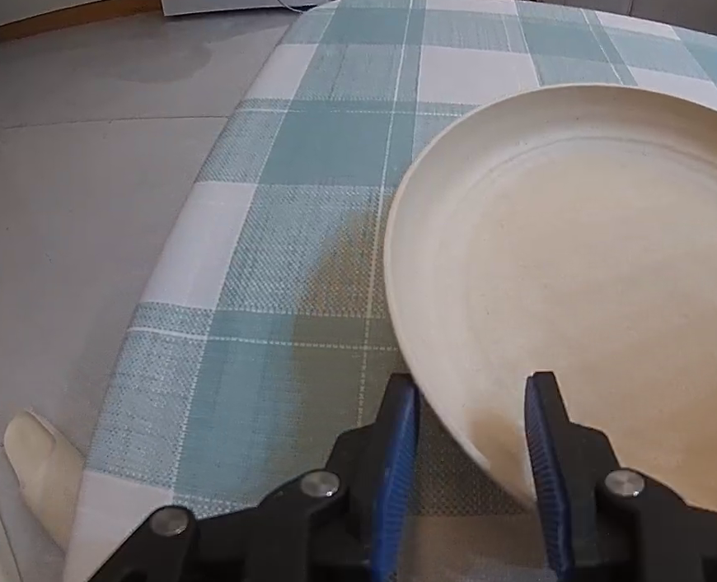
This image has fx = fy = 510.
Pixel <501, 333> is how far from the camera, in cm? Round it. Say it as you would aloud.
fifteen centimetres
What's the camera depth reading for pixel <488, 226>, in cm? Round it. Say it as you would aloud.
seventeen centimetres
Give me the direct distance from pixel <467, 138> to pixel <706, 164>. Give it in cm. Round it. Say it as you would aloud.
eleven centimetres
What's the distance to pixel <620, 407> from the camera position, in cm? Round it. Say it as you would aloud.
thirteen centimetres
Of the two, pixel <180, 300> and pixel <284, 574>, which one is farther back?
pixel <180, 300>
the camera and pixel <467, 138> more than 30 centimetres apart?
no
